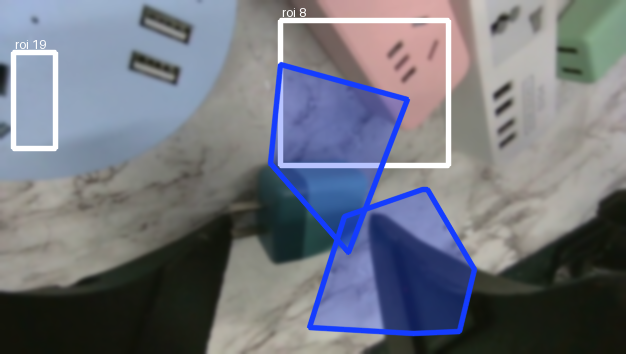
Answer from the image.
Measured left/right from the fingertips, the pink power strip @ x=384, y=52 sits 3.3 centimetres to the right.
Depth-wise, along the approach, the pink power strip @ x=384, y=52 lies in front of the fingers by 3.2 centimetres.
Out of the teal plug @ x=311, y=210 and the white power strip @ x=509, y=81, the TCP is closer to the teal plug.
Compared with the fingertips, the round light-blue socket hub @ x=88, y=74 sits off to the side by 5.2 centimetres to the left.
